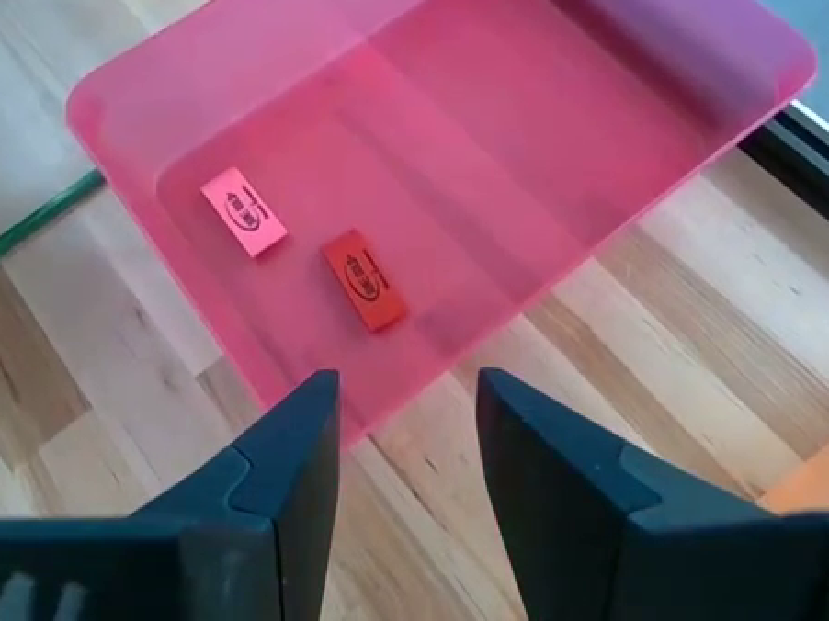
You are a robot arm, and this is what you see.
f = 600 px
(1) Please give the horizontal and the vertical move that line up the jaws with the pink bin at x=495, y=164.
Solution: 58 mm to the right and 10 mm up
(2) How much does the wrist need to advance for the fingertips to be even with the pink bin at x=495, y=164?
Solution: 208 mm
